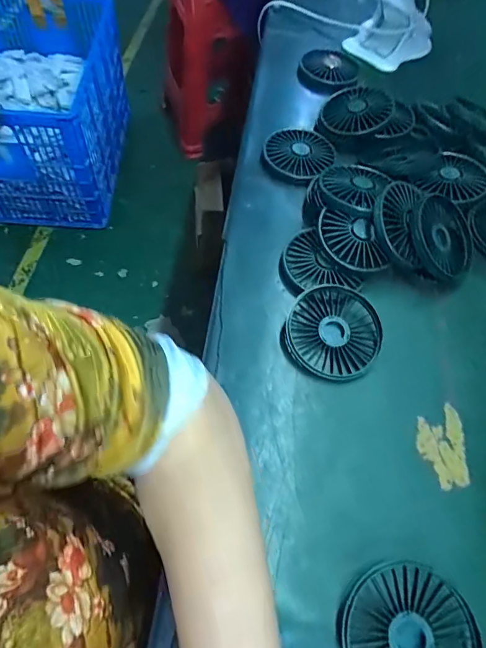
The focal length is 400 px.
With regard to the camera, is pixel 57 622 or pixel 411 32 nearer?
pixel 57 622

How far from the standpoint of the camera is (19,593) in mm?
168

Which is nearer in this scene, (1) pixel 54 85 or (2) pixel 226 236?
(2) pixel 226 236

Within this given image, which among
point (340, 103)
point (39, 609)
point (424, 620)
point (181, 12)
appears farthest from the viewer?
point (181, 12)

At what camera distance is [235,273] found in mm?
400

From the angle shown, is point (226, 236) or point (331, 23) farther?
point (331, 23)

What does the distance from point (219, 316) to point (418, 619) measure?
267 millimetres

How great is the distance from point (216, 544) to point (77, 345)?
12.8 centimetres

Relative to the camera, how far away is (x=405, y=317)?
0.386 m

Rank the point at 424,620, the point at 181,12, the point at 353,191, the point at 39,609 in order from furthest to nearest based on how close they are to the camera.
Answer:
the point at 181,12 → the point at 353,191 → the point at 424,620 → the point at 39,609

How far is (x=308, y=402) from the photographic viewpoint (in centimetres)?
34.5

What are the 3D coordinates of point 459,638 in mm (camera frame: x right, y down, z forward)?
(138, 201, 255)

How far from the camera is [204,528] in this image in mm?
217

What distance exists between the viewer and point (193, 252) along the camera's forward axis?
1.234 metres

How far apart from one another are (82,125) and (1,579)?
1158 millimetres

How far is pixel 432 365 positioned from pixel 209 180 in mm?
987

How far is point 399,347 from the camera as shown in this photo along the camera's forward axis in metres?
0.371

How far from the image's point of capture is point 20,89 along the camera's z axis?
1.131 m

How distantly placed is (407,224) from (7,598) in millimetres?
397

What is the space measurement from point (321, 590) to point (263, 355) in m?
0.181

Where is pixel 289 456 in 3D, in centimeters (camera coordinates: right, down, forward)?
(3.7, 10.6, 31.9)

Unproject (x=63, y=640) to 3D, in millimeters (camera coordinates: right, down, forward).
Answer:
(-79, 140, 177)

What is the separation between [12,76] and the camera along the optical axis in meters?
1.113
